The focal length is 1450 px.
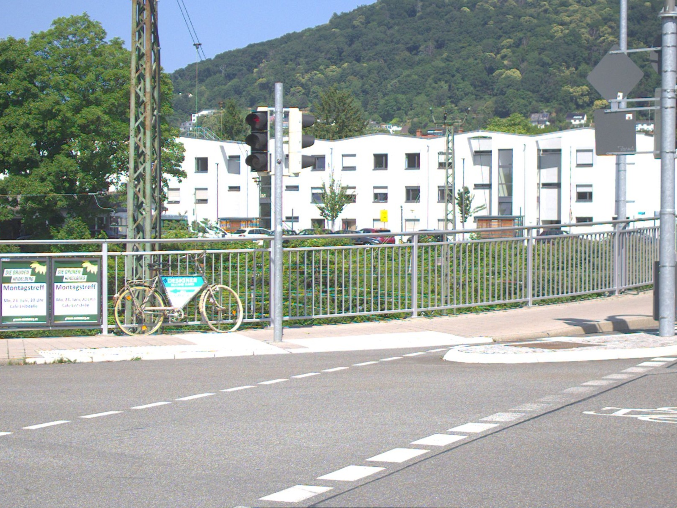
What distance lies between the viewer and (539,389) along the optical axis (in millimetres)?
13370

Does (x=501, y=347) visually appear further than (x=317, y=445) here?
Yes

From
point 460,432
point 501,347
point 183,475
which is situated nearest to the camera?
point 183,475

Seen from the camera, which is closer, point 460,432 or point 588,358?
point 460,432

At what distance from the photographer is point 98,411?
474 inches

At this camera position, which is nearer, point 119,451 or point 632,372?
point 119,451

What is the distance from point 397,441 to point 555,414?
198 cm

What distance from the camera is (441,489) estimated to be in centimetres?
840

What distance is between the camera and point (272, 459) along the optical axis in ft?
31.1

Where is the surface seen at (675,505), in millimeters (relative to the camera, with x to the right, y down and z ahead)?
(1823, 1349, 7849)

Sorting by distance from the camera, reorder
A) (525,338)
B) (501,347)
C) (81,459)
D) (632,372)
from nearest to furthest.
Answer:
(81,459), (632,372), (501,347), (525,338)

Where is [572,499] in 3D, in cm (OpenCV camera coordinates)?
(129, 135, 802)

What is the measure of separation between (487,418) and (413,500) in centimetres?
344

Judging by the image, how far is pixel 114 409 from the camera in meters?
12.2

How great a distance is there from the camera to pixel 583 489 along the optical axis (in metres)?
8.36

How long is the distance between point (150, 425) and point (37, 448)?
51.9 inches

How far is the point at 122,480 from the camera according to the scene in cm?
877

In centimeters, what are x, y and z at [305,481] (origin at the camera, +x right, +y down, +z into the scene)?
(-20, 136, 873)

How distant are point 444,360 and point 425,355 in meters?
0.83

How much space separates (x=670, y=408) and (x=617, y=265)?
13334mm

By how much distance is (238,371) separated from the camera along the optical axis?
51.1 feet

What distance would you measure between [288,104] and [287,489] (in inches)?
438

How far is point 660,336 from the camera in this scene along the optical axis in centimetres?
1870
